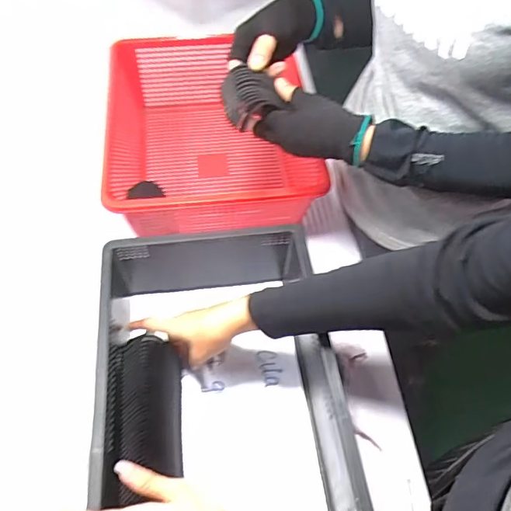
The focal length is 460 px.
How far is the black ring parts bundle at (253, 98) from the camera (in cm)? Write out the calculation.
Edges: (231, 69), (265, 116)
Actual span ≈ 6.5 cm
Span in pixels = √((265 − 231)² + (116 − 69)²) = 58 px
Depth = focal length × actual span ÷ span in pixels = 460 × 6.5 ÷ 58 = 51.6 cm
